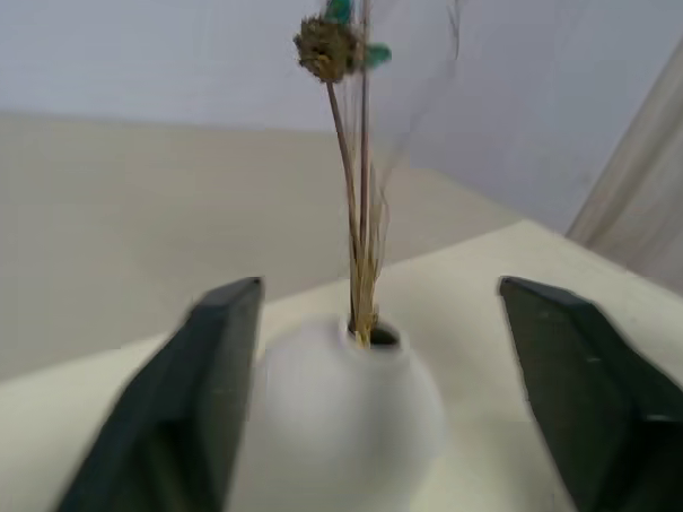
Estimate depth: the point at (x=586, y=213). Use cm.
107 cm
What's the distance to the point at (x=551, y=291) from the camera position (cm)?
9 cm
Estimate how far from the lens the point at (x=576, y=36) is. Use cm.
89 cm
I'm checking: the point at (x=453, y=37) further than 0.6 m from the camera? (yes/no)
Yes
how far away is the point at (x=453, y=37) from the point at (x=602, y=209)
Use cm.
54 cm
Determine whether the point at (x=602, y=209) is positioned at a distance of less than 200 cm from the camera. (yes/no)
Yes
